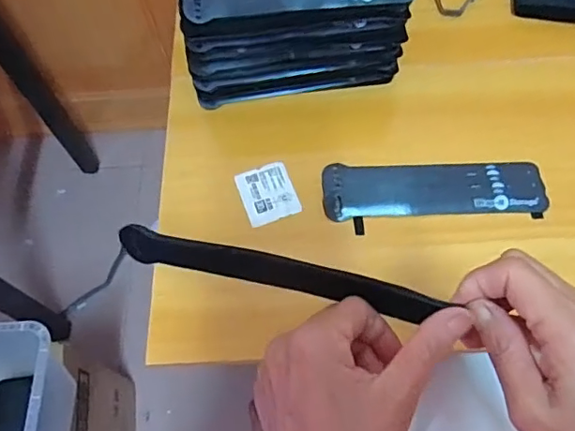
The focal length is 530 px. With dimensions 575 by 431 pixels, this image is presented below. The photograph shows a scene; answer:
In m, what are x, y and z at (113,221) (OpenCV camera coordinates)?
(-0.378, 0.013, 1.162)

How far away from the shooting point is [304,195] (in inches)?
19.69

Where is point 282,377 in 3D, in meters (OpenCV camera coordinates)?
(-0.002, 0.076, 0.249)

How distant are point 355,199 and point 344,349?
10.27 inches

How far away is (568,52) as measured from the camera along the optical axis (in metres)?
0.570

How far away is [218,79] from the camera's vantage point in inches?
20.41

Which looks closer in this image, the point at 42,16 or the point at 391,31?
the point at 391,31

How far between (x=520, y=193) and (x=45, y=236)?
948 millimetres

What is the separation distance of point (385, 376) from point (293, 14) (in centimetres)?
34.3

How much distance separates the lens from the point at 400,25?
0.488 meters

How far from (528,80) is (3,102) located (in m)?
0.988

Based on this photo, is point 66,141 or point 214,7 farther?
point 66,141

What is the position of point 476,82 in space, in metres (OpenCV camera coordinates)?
(0.205, -0.144, 0.574)

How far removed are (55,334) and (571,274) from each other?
2.719ft

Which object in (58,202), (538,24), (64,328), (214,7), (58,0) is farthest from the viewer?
(58,202)

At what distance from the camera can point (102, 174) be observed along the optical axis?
1.162 m

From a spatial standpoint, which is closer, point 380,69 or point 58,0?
point 380,69

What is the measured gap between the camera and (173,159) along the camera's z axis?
1.738 ft

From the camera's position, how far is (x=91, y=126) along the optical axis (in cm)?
112.3

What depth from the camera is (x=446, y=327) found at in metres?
0.242

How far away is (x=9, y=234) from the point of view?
1121 millimetres

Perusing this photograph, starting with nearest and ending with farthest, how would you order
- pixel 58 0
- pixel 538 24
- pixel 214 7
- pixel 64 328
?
pixel 214 7
pixel 538 24
pixel 58 0
pixel 64 328

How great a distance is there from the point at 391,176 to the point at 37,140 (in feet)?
3.071
